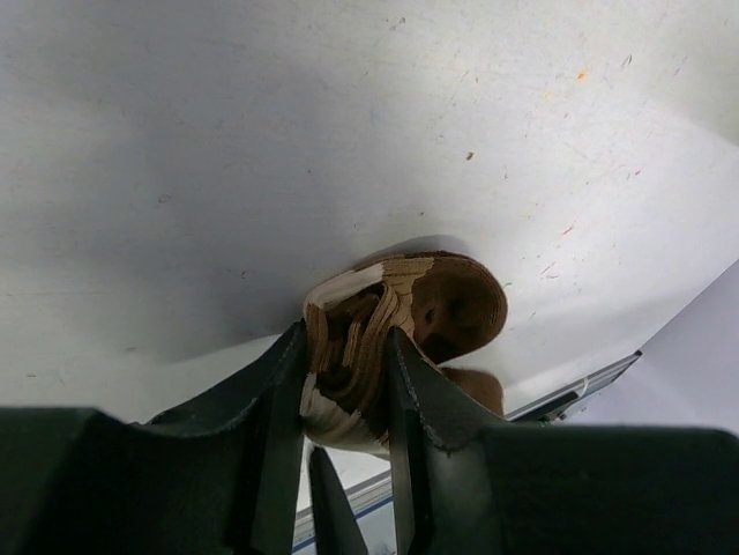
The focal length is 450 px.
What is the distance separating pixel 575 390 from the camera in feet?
1.984

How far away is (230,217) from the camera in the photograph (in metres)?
0.107

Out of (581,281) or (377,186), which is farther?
(581,281)

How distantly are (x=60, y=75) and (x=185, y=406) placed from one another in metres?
0.058

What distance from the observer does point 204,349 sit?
0.137 m

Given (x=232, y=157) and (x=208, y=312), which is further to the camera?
(x=208, y=312)

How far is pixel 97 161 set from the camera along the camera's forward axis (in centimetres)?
8.2

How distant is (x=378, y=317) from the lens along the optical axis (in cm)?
14.2

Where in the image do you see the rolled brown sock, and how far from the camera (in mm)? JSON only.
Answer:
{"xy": [439, 306], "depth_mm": 170}

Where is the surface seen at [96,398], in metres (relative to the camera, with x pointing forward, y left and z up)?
(0.126, 0.077, -0.033)

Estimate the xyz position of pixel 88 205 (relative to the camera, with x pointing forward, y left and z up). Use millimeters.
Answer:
(87, 54, 15)

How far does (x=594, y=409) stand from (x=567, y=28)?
785 mm

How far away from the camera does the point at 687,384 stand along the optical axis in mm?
652

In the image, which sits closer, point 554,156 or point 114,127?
point 114,127

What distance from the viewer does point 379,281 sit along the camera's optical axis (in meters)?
0.146

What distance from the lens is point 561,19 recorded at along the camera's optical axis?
0.384 ft

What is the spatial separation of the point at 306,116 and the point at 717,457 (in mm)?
91

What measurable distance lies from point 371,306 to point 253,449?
7.8cm
